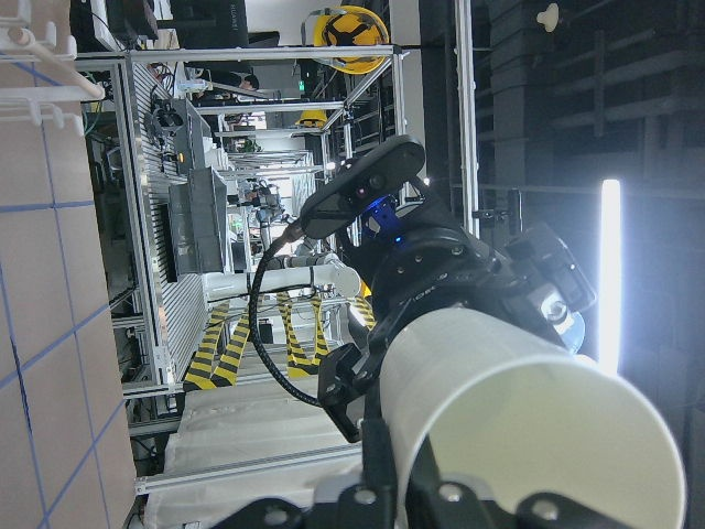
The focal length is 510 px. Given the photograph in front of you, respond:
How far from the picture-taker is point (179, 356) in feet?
6.613

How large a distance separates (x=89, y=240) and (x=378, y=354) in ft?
3.523

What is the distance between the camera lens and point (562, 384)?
174 mm

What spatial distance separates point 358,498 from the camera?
0.111 m

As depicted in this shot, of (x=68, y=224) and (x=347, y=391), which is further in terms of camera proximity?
(x=68, y=224)

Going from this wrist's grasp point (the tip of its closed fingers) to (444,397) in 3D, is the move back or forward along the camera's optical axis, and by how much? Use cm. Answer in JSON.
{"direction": "back", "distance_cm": 2.8}

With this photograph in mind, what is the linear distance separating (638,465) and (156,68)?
2.351 meters

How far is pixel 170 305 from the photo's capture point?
6.386ft

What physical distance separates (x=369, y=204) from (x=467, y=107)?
1.060 meters

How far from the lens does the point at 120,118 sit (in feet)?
5.541

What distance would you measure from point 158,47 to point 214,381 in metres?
1.383

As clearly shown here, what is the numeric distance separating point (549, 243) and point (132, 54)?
1844 millimetres

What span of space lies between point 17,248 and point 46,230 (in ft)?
0.400

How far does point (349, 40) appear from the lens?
1.832 m

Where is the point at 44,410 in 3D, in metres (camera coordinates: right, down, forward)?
(-0.509, 0.236, 0.834)

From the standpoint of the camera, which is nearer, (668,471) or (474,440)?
(668,471)

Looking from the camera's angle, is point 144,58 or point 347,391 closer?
point 347,391

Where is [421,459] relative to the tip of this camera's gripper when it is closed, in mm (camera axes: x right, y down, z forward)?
(4, -8, -30)

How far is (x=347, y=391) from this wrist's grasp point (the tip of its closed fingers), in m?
0.080

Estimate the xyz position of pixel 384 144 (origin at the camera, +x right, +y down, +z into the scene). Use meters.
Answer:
(0.018, -0.073, 0.305)

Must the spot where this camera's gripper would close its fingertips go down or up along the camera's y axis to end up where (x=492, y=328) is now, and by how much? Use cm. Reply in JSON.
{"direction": "up", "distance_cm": 3.7}

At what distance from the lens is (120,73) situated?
5.569ft

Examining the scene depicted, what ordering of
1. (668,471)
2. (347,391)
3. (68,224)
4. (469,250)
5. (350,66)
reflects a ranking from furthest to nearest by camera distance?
1. (350,66)
2. (68,224)
3. (469,250)
4. (347,391)
5. (668,471)

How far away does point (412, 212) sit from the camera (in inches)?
12.27

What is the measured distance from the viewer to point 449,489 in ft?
0.370

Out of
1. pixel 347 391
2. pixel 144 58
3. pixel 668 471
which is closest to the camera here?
pixel 668 471

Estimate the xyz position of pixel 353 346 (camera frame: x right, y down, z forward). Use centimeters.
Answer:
(-0.1, 4.4, 27.9)
